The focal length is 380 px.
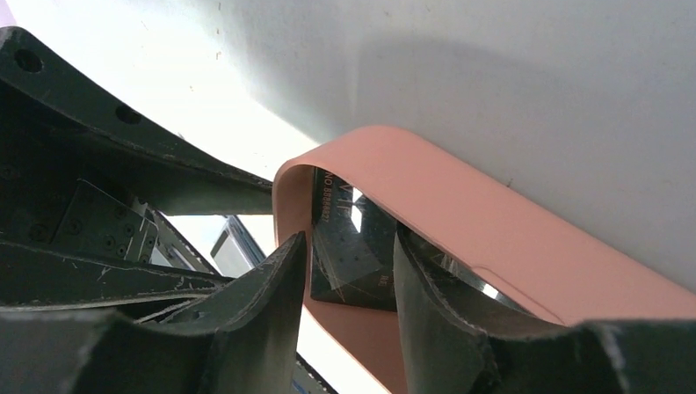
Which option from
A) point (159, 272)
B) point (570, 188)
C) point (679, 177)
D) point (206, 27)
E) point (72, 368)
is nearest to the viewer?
point (72, 368)

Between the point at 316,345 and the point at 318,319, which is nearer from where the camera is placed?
the point at 318,319

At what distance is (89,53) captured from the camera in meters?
0.409

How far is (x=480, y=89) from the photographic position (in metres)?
0.119

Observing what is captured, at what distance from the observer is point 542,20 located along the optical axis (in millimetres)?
99

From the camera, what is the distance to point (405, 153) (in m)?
0.130

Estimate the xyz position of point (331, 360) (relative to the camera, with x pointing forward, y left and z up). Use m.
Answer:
(0.321, 0.014, -0.139)

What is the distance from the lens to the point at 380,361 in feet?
0.550

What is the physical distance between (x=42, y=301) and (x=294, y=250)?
0.076m

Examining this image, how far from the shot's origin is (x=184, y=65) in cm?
25.8

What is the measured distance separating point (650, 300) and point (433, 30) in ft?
0.324

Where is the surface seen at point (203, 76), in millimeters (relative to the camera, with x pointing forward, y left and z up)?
(248, 94, 79)

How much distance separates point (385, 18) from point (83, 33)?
0.401 meters

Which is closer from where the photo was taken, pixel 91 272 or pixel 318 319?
pixel 91 272

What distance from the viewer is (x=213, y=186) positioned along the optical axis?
157 millimetres

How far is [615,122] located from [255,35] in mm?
160

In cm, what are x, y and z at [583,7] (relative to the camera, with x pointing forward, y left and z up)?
(9.1, -5.8, 4.6)

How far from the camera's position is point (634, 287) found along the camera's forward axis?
0.100m

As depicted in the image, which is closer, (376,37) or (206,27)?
(376,37)

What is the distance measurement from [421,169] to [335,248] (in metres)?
0.062

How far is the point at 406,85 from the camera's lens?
139mm

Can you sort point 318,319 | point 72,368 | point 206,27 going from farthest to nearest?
point 206,27 → point 318,319 → point 72,368

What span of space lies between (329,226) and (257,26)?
10.3 centimetres
